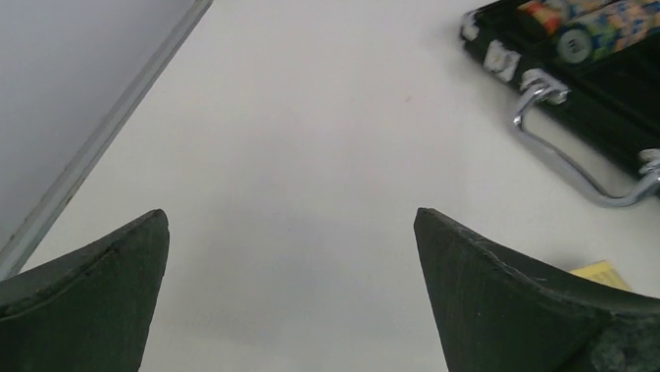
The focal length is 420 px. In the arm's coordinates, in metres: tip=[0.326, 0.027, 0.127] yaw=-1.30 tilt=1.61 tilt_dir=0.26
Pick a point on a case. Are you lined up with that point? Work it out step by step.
Case: at (650, 101)
Spot straight below the gripper: (314, 342)
Gap right in the picture ~ 0.268 m
Gap up in the picture ~ 0.165 m
Picture right, in the arm's axes = (cos(yaw), sin(yaw)) = (cos(-1.30), sin(-1.30)) = (0.267, -0.964)
Picture up, in the arm's axes = (-sin(yaw), cos(yaw)) = (0.964, 0.267)
Move = gap right * picture right + gap up * picture up = 0.268 * (0.267, -0.964) + 0.165 * (0.964, 0.267) = (0.231, -0.214) m
Goal = tip + move = (0.326, 0.027) + (0.231, -0.214) = (0.557, -0.187) m
Length of the move = sqrt(0.231**2 + (-0.214)**2) = 0.315 m
Lined up (within 0.02 m)? 0.315 >= 0.02, so no
